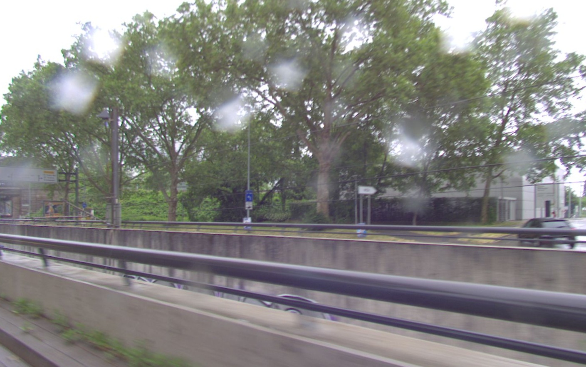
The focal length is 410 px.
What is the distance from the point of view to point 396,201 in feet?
152

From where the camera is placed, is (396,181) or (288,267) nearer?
(288,267)

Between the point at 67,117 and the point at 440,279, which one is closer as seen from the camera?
the point at 440,279

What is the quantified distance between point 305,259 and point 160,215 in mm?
68175

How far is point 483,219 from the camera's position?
3612 cm

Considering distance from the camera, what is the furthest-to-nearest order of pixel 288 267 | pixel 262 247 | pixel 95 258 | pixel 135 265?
pixel 95 258, pixel 135 265, pixel 262 247, pixel 288 267

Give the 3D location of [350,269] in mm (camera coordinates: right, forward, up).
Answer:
(1613, 11449, -2340)

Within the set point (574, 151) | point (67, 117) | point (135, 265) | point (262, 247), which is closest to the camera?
point (262, 247)

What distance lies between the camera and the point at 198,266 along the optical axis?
16.4 m

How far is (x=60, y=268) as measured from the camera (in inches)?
1039

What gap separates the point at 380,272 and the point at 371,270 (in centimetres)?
29

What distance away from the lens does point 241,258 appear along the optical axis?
14646mm

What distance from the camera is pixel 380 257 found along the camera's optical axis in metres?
10.8

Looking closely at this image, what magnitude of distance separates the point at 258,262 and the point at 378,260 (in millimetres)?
4706

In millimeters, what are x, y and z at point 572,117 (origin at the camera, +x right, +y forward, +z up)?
(23407, 34370, 5342)

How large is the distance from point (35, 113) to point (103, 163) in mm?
13996

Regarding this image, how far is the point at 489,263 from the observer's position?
352 inches

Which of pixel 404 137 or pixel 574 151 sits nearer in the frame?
pixel 574 151

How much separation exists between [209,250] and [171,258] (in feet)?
8.87

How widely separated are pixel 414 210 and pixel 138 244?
104ft

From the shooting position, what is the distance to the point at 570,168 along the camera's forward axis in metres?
32.8

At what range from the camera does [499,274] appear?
28.9ft

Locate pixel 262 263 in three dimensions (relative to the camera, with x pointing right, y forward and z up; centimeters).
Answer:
(-101, 1386, -260)
